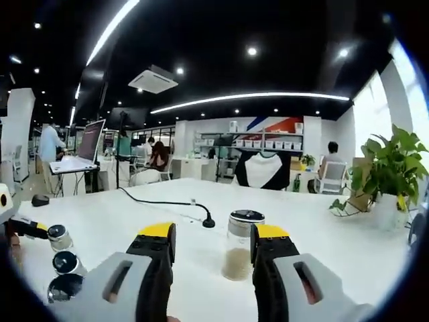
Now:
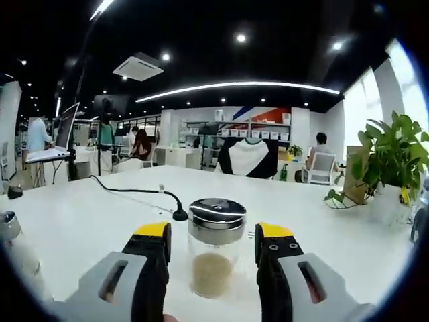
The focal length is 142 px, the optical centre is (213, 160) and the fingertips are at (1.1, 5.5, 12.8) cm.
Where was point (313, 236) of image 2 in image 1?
[317, 241]
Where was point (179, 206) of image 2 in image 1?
[208, 216]
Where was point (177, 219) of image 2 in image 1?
[207, 226]
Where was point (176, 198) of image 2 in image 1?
[206, 209]
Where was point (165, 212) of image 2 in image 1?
[195, 221]
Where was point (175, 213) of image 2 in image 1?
[205, 221]
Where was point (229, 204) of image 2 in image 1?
[254, 213]
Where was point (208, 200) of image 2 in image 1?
[241, 211]
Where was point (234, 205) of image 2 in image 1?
[256, 214]
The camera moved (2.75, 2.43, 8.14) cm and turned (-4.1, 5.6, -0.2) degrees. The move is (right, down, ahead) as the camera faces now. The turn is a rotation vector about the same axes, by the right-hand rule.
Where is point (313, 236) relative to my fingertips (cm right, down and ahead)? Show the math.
Same point in image 1: (317, 241)
Lens distortion: too large to triangulate
Depth ≈ 22.7 cm
Right of the camera ≈ 22.7 cm
Down from the camera ≈ 17.2 cm
Offset = (right, down, depth) − fingertips = (22.7, 17.2, 22.7) − (1.1, 5.5, 12.8) = (21.6, 11.7, 9.9) cm
Is that point where the fingertips would close? no
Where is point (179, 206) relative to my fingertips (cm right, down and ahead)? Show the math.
Same point in image 1: (208, 216)
Lens distortion: too large to triangulate
Depth ≈ 30.8 cm
Right of the camera ≈ -7.8 cm
Down from the camera ≈ 10.6 cm
Offset = (right, down, depth) − fingertips = (-7.8, 10.6, 30.8) − (1.1, 5.5, 12.8) = (-8.9, 5.1, 18.0) cm
Is that point where the fingertips would close? no
